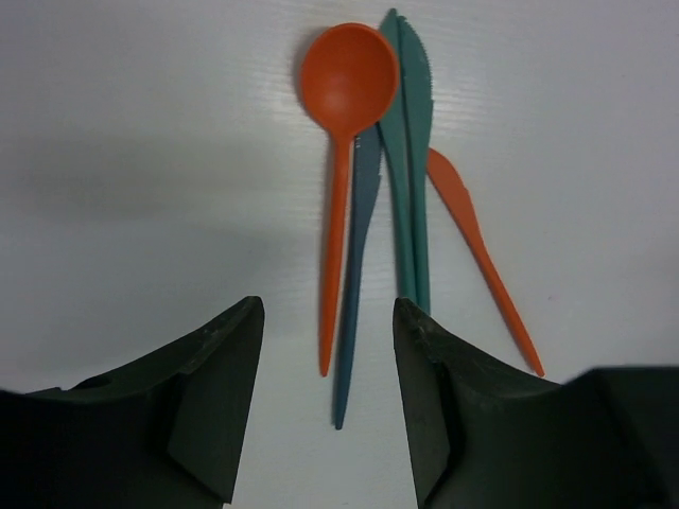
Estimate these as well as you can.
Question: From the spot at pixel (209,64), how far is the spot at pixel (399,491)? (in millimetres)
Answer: 293 mm

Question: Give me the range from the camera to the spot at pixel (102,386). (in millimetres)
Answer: 70 mm

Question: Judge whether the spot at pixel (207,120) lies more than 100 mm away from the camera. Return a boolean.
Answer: true

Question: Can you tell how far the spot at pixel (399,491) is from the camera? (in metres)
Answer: 0.295 m

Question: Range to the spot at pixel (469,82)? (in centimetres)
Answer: 19.8 cm

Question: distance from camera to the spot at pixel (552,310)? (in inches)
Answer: 10.7 in

